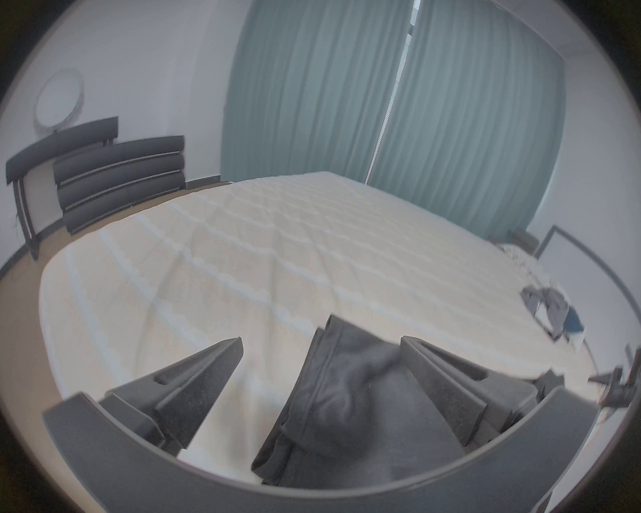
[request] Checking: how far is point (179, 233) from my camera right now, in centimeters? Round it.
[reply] 24 cm
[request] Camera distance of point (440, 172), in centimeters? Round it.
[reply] 113 cm
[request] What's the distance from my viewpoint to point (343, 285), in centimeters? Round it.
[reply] 25 cm
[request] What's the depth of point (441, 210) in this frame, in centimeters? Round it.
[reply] 127 cm
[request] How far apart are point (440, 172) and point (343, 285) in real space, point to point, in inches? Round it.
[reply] 58 in
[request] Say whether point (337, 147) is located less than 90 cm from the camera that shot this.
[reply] no
